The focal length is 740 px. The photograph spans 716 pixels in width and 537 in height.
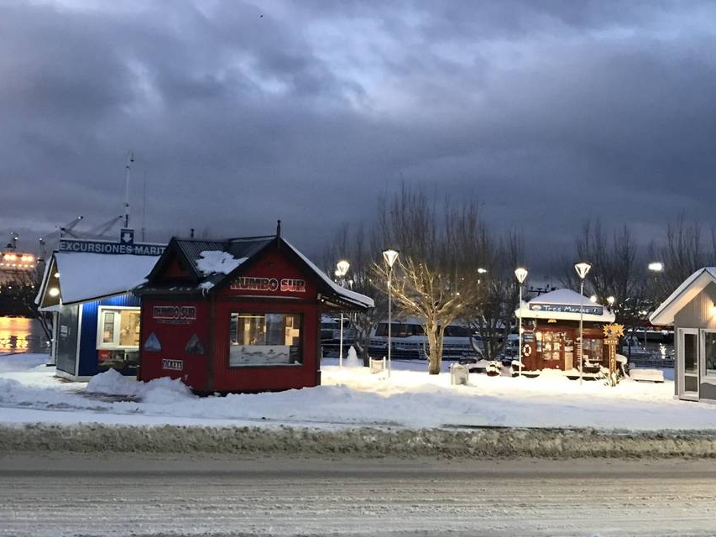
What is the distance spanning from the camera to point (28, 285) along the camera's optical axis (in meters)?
67.8

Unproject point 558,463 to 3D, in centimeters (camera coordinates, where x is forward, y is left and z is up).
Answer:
(1245, -335, -326)

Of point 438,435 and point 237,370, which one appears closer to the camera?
point 438,435

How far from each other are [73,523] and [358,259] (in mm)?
40842

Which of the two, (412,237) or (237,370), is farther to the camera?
(412,237)

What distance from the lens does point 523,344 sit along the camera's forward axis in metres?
36.8

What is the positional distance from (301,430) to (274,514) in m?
5.60

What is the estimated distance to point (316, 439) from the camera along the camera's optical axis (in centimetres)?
1358

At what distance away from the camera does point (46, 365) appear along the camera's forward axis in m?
29.8

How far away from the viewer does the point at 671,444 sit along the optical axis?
46.9ft

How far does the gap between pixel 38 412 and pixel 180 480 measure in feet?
23.4

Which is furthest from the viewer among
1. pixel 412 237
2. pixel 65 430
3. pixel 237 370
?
pixel 412 237

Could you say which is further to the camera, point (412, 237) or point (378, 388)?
point (412, 237)

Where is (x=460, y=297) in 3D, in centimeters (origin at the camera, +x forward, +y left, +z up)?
(3145, -433, -123)

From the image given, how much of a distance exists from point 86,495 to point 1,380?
13.4 m

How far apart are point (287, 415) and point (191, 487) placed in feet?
21.6

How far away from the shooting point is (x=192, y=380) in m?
19.7

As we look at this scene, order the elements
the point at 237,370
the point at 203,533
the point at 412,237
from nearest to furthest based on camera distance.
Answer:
1. the point at 203,533
2. the point at 237,370
3. the point at 412,237

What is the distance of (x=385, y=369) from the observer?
31.7 m

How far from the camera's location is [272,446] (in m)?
13.0

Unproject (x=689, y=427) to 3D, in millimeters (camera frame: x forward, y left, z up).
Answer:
(16200, -7183, -3448)

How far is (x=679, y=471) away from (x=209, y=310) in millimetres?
11927

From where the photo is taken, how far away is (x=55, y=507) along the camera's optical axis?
8343 mm
